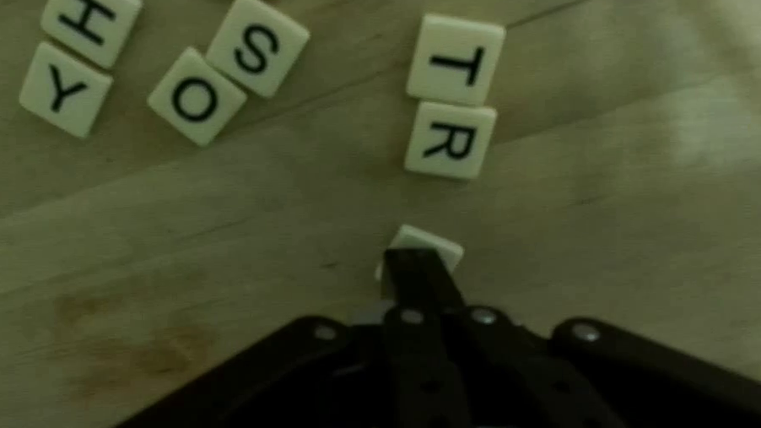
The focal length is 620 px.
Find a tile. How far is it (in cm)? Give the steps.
Location: (260, 40)
Edges: (222, 25), (292, 66)
Span in the image = sqrt((292 - 222)^2 + (66 - 25)^2) = 81 px
Real span ≈ 1.9 cm
Distance from the camera = focal length * real span / span in the image = 620 * 1.9 / 81 = 14.5 cm
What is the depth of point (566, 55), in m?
0.143
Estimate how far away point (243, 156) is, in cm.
16.3
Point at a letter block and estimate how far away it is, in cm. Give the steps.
Location: (450, 129)
Edges: (412, 133), (488, 146)
Span in the image = sqrt((488 - 412)^2 + (146 - 133)^2) = 77 px
Real span ≈ 1.9 cm
Distance from the camera = focal length * real span / span in the image = 620 * 1.9 / 77 = 15.3 cm
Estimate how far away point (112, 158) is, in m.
0.167
